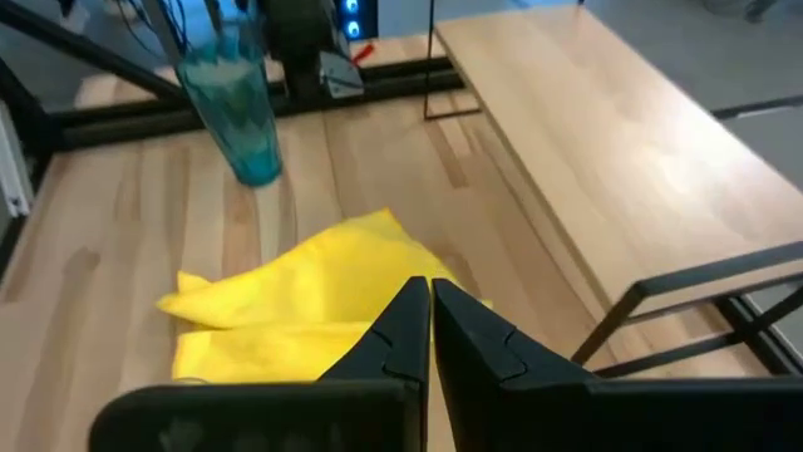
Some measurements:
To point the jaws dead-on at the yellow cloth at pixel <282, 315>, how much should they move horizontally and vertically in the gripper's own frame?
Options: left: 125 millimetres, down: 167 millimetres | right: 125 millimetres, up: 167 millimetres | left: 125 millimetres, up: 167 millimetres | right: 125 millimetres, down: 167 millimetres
left: 125 millimetres, down: 167 millimetres
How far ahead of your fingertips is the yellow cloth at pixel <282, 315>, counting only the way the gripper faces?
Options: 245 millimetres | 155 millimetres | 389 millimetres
245 millimetres
